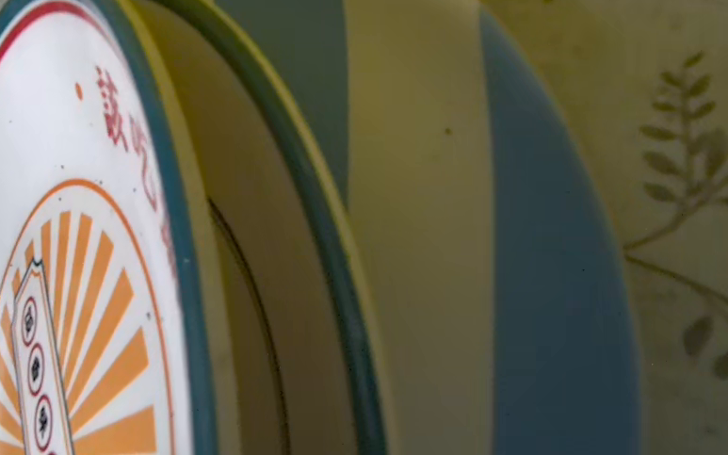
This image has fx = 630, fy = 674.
The distance between the lens and the spot at (70, 222) is 5.2 inches.
As for the spot at (689, 105) and the spot at (199, 365), the farther away is the spot at (689, 105).
In this image, the depth of the spot at (692, 142) is roughly 5.0 inches.
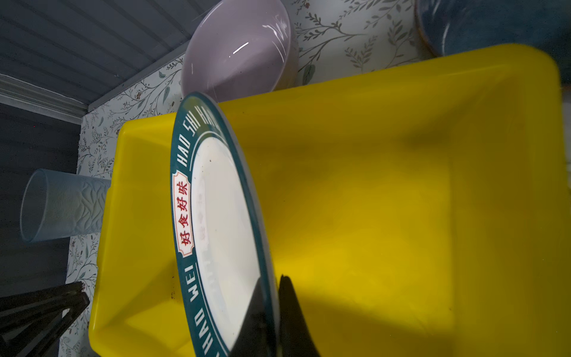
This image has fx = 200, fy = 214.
The distance between the lens and the spot at (355, 12) is 9.2 inches.
As for the spot at (155, 298) and the spot at (295, 93), the farther away is the spot at (155, 298).
In this image, the depth of the spot at (327, 52) is roughly 9.6 inches.
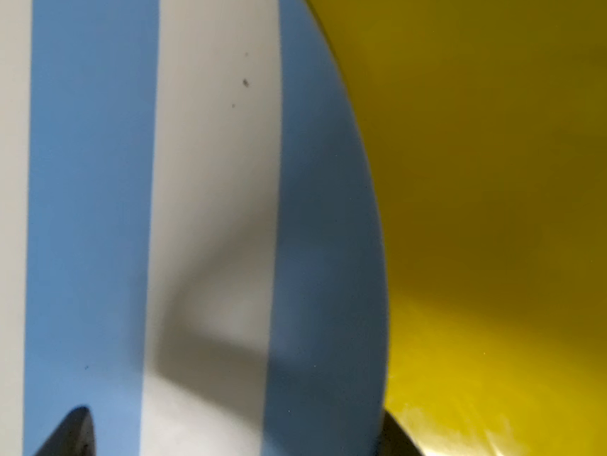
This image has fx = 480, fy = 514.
The distance between the lens and the spot at (28, 288) is 4.3 inches.
As for the spot at (293, 333) and the spot at (516, 139), the farther away is the spot at (516, 139).
In this image, the depth of the spot at (72, 148) is roughly 3.9 inches.
